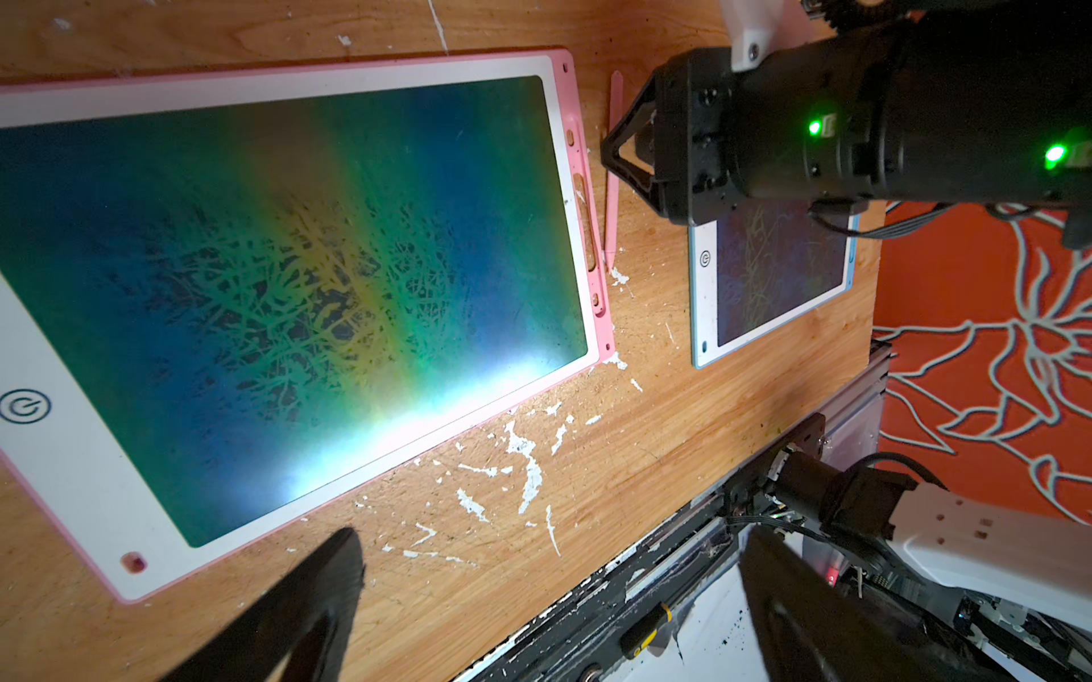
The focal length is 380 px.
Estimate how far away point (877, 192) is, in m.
0.151
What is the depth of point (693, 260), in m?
0.318
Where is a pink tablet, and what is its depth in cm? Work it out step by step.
Position in the image: (301, 275)
Edge pixels: (284, 69), (314, 507)
Apparent size = √((314 - 284)² + (507 - 69)²) = 439 px
Actual size ≈ 19.7 cm
Distance from the camera = focal length · actual size / apparent size = 380 · 19.7 / 439 = 17.1 cm
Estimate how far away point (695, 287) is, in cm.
32.6
